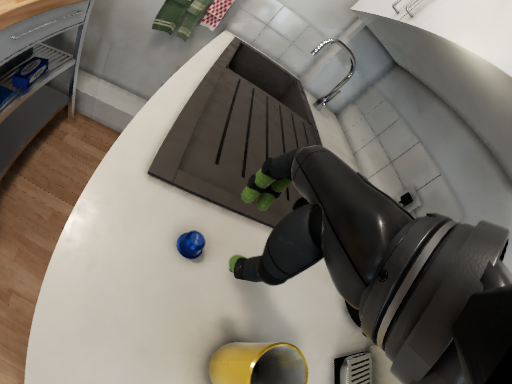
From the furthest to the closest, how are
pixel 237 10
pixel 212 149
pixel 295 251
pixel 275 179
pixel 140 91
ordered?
pixel 140 91, pixel 237 10, pixel 212 149, pixel 275 179, pixel 295 251

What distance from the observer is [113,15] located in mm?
808

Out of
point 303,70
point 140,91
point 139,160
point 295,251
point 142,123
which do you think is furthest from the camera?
point 140,91

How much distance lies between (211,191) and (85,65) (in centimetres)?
165.7

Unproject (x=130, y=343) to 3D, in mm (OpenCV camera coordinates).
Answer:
(-133, 160, 161)

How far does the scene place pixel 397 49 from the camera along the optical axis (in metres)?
0.672

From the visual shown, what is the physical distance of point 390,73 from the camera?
912 mm

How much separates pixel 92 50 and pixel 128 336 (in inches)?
67.39

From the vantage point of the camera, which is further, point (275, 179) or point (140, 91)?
point (140, 91)

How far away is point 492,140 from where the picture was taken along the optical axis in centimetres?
34.4

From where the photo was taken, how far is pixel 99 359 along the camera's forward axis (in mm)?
130

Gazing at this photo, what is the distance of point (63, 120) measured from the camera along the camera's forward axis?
1.013 meters

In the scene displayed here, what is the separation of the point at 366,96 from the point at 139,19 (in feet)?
4.673

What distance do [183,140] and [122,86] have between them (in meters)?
1.380

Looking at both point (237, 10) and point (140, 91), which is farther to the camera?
point (140, 91)

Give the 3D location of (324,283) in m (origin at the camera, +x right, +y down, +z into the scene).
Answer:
(0.135, 0.181, 0.386)

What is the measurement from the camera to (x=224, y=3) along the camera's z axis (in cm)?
80.4

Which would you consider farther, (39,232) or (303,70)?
(303,70)

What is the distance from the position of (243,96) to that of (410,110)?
0.752 meters

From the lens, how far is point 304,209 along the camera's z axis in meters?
0.102

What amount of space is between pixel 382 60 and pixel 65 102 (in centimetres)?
191.7

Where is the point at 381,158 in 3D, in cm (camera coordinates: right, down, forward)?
(54.2, -14.5, 81.6)

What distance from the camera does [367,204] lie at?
7.7cm
